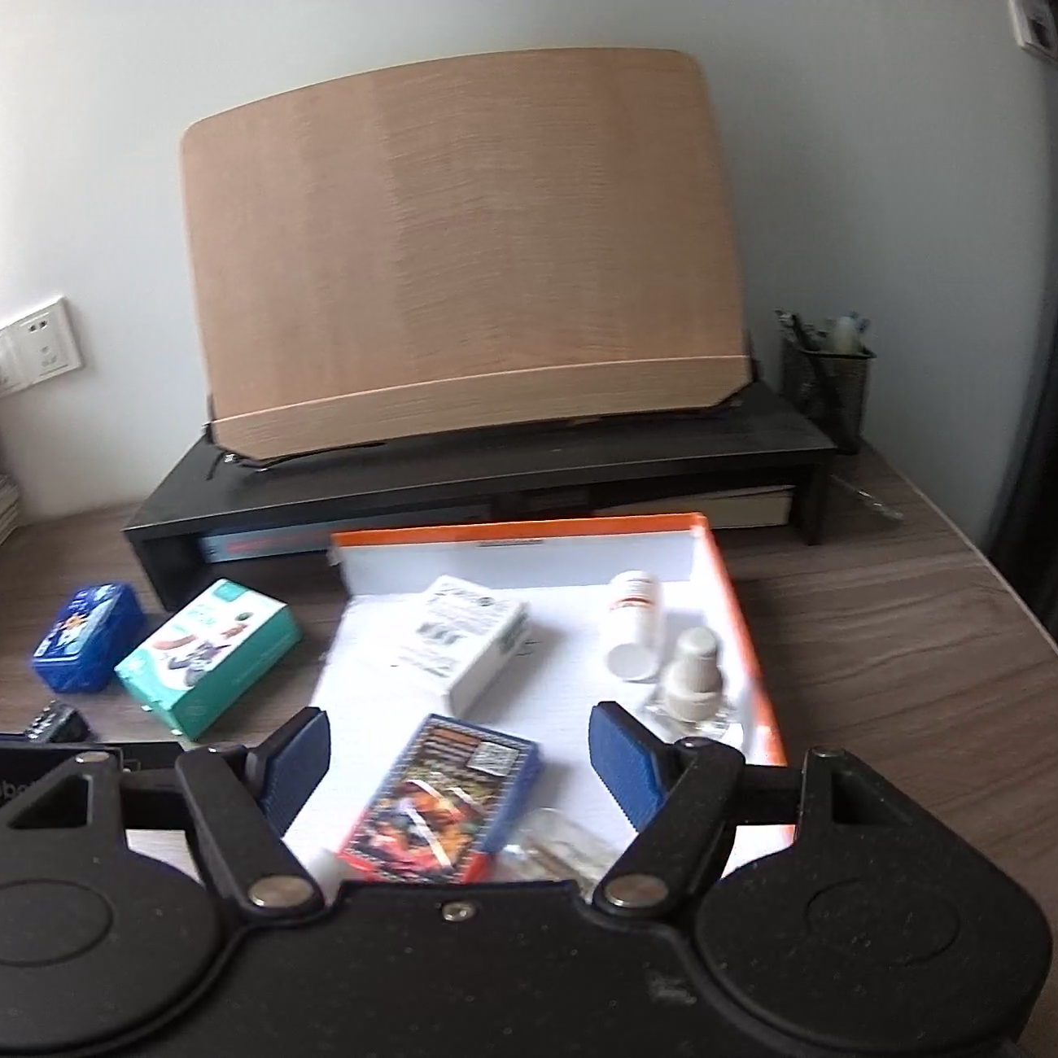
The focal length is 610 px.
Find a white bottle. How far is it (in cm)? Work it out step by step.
Pixel: (633, 622)
Endpoints: (603, 624), (662, 626)
Size in the image = sqrt((662 - 603)^2 + (626 - 624)^2) = 59 px
Physical size: about 3.1 cm
Distance = focal length * physical size / size in the image = 610 * 3.1 / 59 = 32.1 cm
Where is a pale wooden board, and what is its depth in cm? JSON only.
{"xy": [407, 237], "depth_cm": 36.4}
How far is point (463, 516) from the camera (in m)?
0.43
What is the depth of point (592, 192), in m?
0.34
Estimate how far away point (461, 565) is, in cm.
37.8
